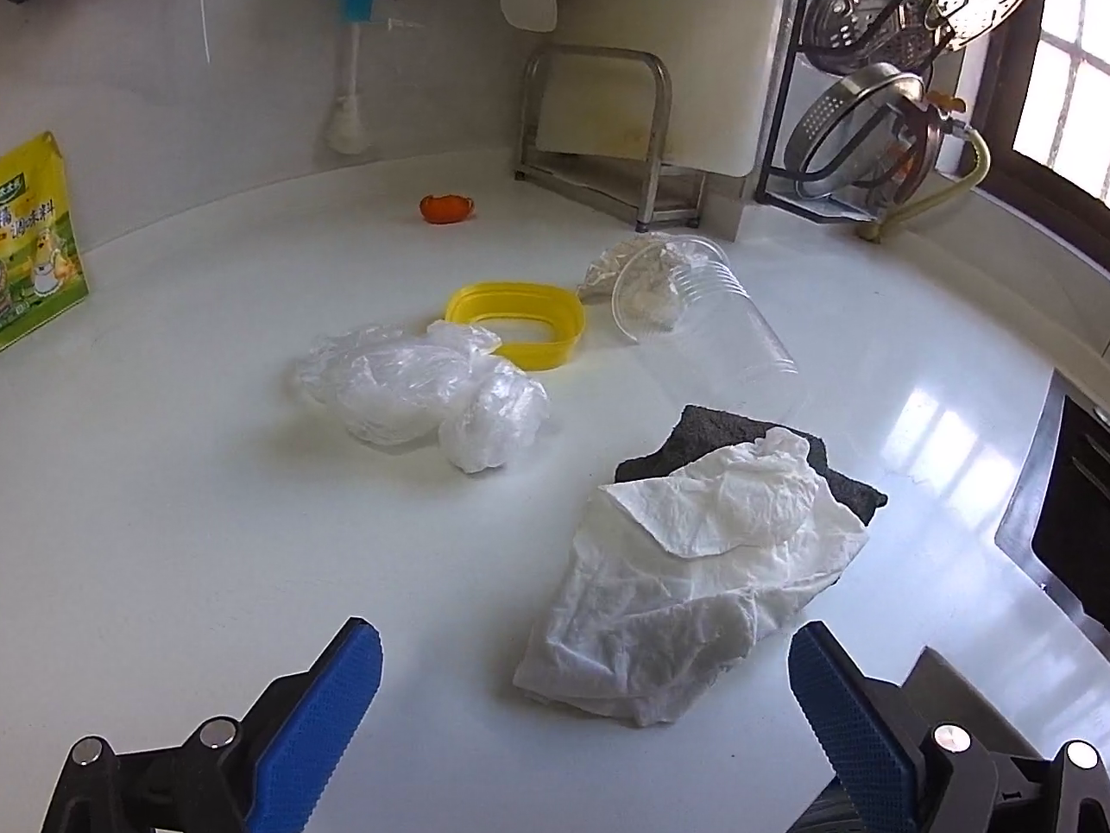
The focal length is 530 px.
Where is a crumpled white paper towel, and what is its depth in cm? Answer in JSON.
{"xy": [690, 583], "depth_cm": 14.0}
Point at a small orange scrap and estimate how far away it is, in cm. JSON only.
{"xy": [446, 205], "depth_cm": 40.1}
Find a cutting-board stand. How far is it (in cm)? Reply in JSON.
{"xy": [659, 131], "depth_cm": 37.2}
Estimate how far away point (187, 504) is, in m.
0.172
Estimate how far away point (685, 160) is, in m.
0.378
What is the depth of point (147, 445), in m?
0.191
